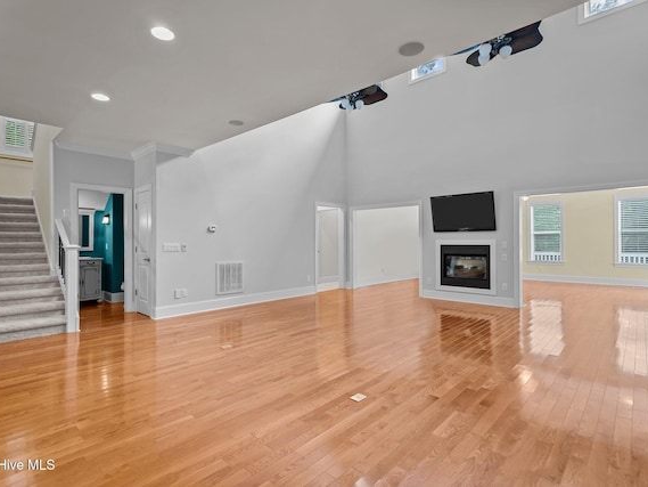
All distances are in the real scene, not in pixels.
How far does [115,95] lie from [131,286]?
3623mm

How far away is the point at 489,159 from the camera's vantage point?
258 inches

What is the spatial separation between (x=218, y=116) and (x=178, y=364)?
285 cm

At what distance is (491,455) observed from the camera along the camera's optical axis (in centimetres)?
198

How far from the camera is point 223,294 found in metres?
6.31

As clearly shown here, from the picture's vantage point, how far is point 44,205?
18.8 ft

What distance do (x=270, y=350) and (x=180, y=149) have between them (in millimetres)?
3734

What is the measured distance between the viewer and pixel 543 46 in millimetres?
5964

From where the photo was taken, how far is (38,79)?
10.5ft

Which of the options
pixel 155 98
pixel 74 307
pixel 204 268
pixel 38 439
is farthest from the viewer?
pixel 204 268

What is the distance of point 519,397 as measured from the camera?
2709 millimetres

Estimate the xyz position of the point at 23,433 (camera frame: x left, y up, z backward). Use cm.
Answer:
(191, -121, -216)

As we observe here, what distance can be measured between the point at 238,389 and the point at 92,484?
4.04 feet

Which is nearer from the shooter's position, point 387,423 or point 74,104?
point 387,423

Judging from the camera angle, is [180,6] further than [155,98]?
No

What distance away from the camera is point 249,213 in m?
6.78

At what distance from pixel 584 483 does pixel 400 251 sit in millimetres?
9134

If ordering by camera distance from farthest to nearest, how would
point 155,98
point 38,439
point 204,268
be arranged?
1. point 204,268
2. point 155,98
3. point 38,439

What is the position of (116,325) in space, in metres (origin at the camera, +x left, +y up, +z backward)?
(3.07, -1.21, -5.09)

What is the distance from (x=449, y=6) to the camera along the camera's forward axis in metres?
2.26

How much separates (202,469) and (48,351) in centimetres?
309

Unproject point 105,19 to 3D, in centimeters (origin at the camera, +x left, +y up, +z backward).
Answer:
(150, 153, -236)

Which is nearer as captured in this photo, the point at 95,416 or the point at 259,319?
the point at 95,416
